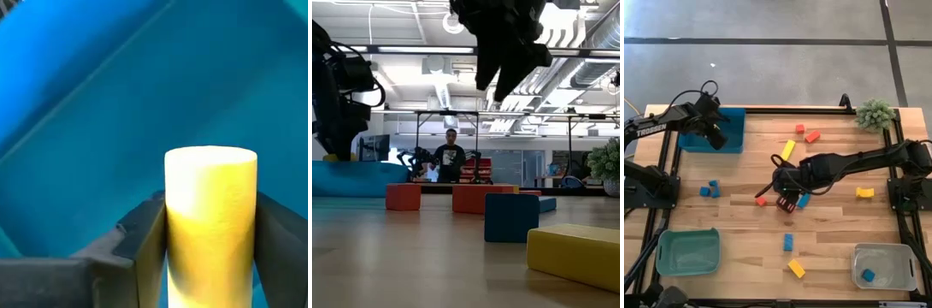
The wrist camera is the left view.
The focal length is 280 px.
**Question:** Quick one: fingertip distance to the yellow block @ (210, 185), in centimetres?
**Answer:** ~3 cm

